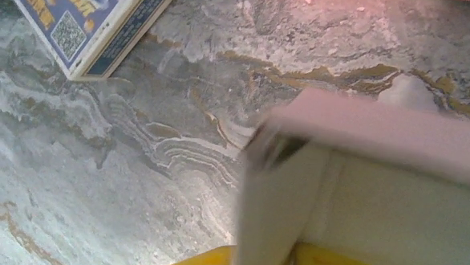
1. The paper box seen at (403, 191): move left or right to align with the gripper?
left
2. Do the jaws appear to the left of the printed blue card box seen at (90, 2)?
no
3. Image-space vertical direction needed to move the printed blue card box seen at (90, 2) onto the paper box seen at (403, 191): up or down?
down
